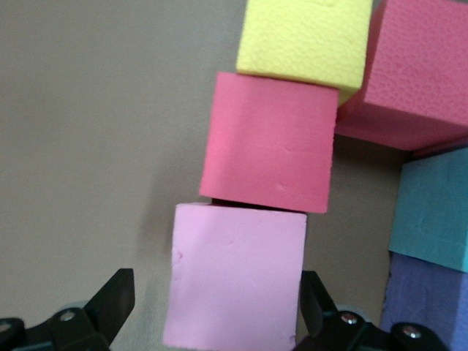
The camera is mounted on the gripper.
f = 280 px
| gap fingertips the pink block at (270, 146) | 8.8 cm. |
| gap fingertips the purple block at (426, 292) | 11.1 cm. |
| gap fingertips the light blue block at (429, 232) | 12.0 cm. |
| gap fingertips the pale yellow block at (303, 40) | 13.6 cm. |
